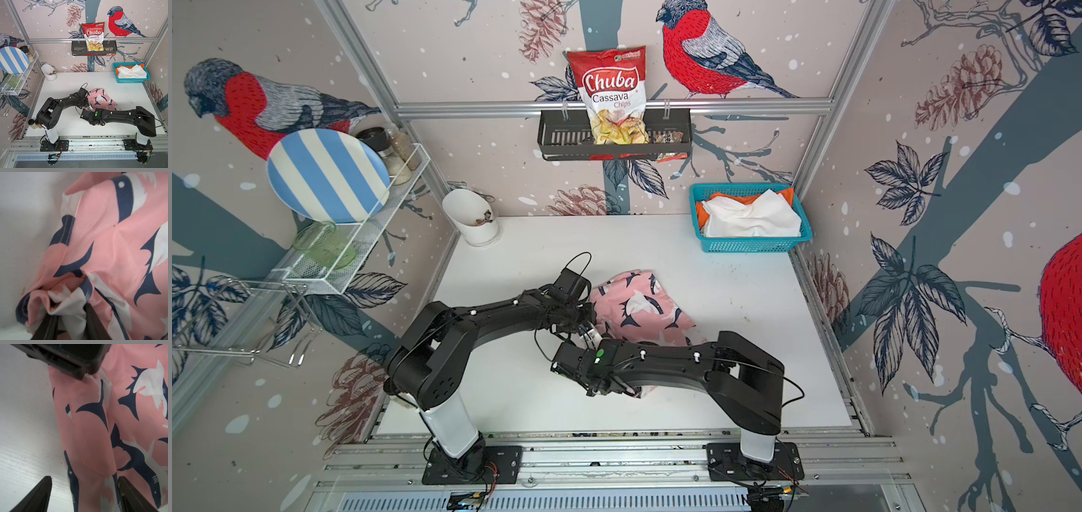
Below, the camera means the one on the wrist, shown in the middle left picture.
the pink shorts at (x=106, y=237) lateral offset from jaws ... right 0.033 meters
fingers to the pink shorts at (x=106, y=237) forward along the gripper's pointing direction ... 0.026 meters
Vertical direction from the tool axis to the pink shorts at (x=106, y=237) in wrist view ... up
